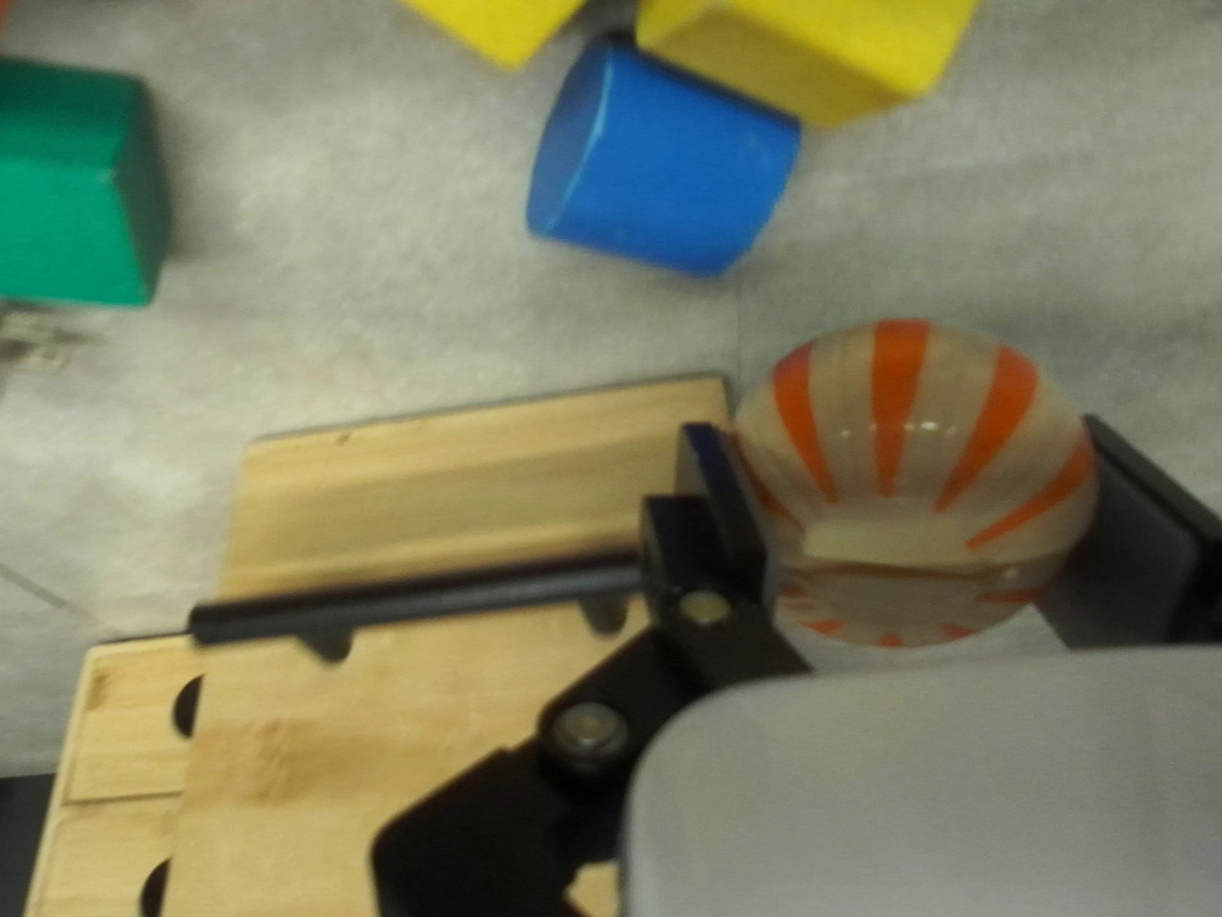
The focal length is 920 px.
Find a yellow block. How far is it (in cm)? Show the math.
Position in the image: (834, 59)
Edges: (674, 63), (947, 63)
Apparent size = 947 - 674 = 273 px
Physical size ≈ 4.2 cm
Distance = focal length · physical size / apparent size = 920 · 4.2 / 273 = 14.2 cm
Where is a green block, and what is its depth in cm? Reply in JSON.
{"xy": [36, 170], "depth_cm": 16.2}
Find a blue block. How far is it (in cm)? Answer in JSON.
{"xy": [664, 154], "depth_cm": 16.4}
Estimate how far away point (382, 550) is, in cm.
26.0
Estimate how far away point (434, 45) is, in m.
0.173
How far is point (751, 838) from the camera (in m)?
0.070
